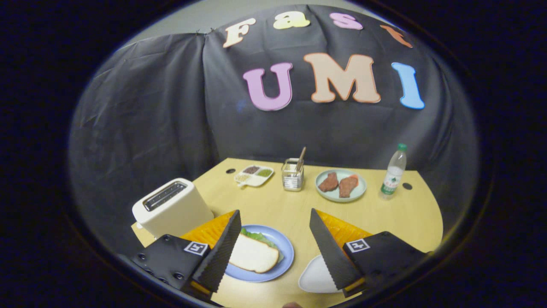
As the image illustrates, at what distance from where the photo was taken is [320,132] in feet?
2.165

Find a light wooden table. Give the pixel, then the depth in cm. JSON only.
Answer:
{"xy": [384, 214], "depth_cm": 32.4}

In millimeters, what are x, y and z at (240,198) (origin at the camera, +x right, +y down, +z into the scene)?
(-143, 168, 508)

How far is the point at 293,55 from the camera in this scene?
0.486 metres

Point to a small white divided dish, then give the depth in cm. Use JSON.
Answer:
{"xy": [255, 174], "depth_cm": 63.5}

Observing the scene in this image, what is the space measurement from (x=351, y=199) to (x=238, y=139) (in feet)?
2.409

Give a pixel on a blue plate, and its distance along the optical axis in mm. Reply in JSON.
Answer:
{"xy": [284, 250], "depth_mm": 274}

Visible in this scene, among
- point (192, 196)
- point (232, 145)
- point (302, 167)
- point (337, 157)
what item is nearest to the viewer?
point (192, 196)

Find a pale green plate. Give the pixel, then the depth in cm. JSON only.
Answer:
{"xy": [340, 185], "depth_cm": 48.9}

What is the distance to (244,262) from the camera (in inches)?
9.01

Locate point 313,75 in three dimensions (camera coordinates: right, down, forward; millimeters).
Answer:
(167, -440, 518)

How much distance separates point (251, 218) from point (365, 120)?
0.665 meters

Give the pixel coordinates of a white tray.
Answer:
(315,276)

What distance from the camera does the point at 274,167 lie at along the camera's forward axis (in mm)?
729

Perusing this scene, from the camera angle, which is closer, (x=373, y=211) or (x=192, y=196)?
(x=192, y=196)

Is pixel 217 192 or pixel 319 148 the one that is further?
pixel 319 148

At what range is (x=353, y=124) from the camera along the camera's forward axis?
1.875 feet

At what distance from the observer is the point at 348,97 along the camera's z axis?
516 mm

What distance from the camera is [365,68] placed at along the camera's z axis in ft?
1.303

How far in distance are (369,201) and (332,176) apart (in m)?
0.205

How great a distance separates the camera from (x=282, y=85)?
59.4 centimetres

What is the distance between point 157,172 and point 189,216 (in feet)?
1.738

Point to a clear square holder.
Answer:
[293, 174]
